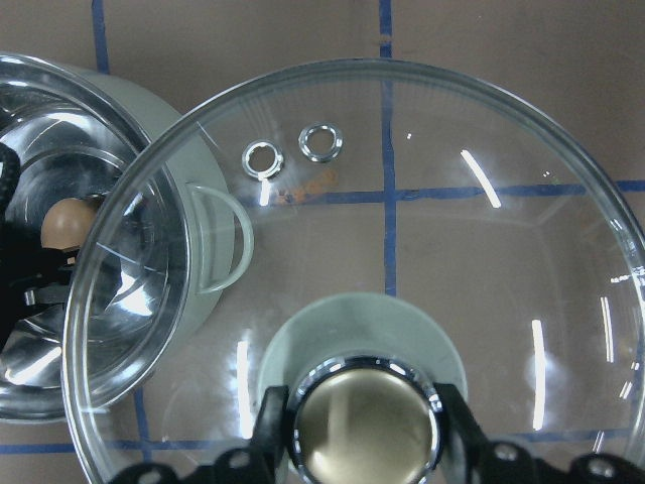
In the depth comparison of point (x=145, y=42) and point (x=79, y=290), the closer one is point (x=79, y=290).
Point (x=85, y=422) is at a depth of 0.194 metres.
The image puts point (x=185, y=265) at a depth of 0.299 metres.
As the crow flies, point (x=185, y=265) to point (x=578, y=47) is 0.355 metres.
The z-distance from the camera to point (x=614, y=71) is 0.385 metres.
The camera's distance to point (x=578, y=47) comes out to 0.383 metres.
